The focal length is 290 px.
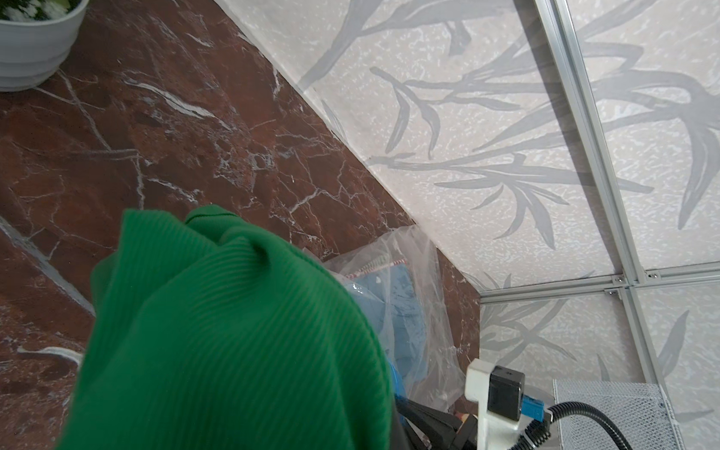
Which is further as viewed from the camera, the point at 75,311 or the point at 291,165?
the point at 291,165

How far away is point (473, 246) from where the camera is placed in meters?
0.811

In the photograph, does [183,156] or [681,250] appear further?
[681,250]

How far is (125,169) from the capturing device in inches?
12.65

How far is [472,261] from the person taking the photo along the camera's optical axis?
34.06 inches

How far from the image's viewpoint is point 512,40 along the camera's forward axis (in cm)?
43.7

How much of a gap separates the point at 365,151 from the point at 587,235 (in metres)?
0.555

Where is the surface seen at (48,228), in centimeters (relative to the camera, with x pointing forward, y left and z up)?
(26.7, 28.6, -0.3)

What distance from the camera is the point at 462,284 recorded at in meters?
0.855

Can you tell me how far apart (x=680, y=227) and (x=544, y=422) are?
647 millimetres

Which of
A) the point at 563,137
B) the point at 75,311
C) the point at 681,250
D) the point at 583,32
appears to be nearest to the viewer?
the point at 75,311

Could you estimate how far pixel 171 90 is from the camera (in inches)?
15.01

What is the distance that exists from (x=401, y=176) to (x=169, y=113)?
466 mm

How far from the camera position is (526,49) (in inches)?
17.35

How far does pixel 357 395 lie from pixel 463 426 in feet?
0.952

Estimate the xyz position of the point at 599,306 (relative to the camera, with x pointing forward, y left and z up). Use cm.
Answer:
(74.6, -62.8, -20.0)

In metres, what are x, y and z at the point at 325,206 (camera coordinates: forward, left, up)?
(0.527, 0.063, 0.031)

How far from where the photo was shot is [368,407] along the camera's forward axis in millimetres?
72

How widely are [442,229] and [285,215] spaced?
1.577 feet

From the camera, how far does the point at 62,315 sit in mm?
259

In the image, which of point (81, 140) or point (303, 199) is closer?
point (81, 140)

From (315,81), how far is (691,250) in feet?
2.879

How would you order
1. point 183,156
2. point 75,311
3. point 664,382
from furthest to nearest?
point 664,382 → point 183,156 → point 75,311
